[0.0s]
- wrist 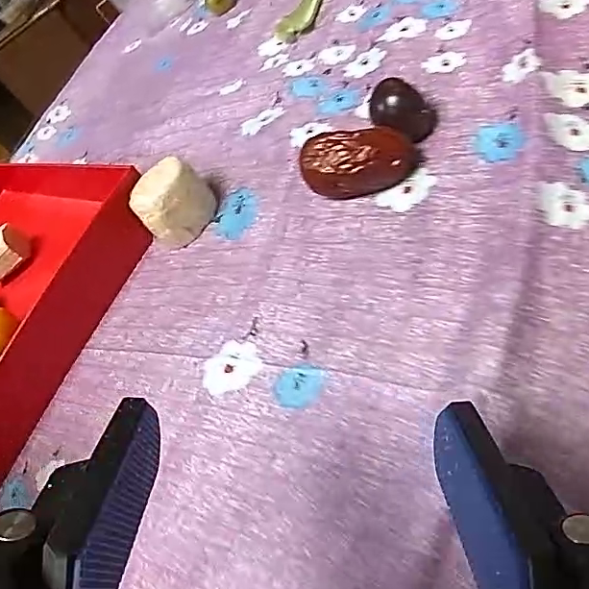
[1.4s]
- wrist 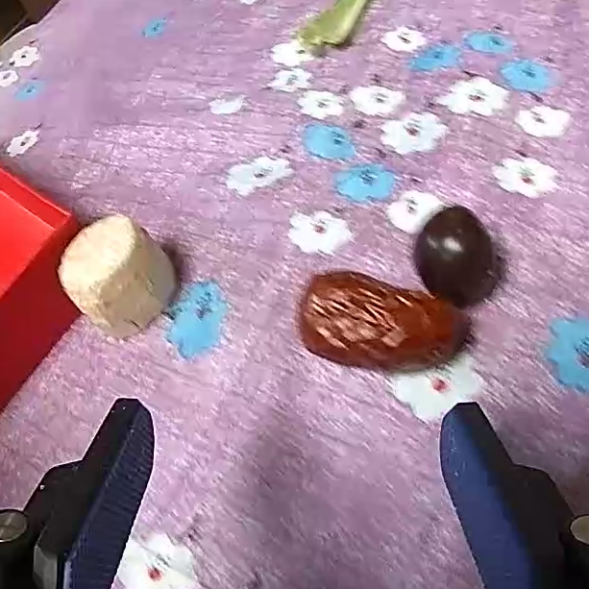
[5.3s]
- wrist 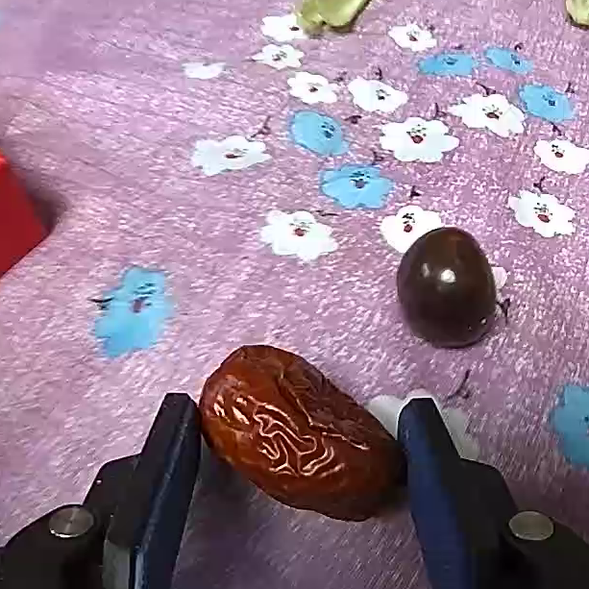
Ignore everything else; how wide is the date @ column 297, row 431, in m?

0.026 m

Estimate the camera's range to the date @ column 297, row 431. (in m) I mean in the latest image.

0.108 m

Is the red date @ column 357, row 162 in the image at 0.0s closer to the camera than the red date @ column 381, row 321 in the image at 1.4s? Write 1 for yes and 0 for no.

0

